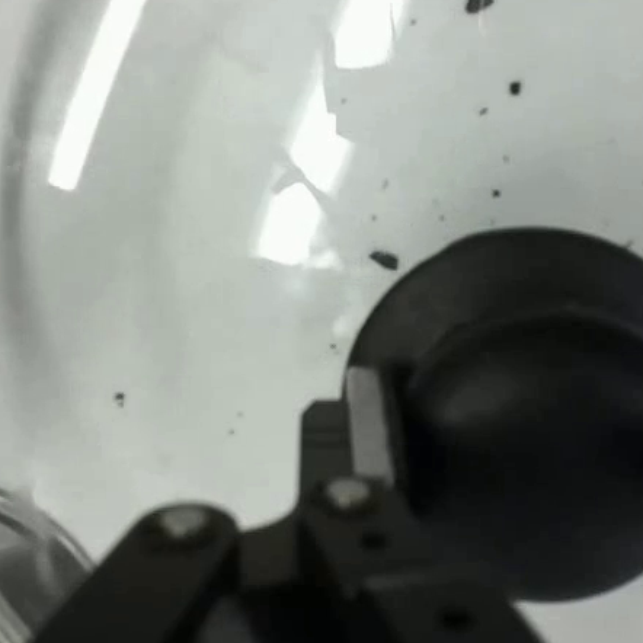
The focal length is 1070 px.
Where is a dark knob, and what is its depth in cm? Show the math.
Position in the image: (557, 506)
Edges: (485, 231), (613, 589)
Span in pixels = sqrt((613 - 485)^2 + (589 - 231)^2) = 380 px
Actual span ≈ 5.9 cm
Depth = focal length * actual span / span in pixels = 1070 * 5.9 / 380 = 16.6 cm
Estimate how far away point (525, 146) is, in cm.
23.4
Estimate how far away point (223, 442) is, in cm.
26.8
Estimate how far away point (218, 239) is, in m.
0.25
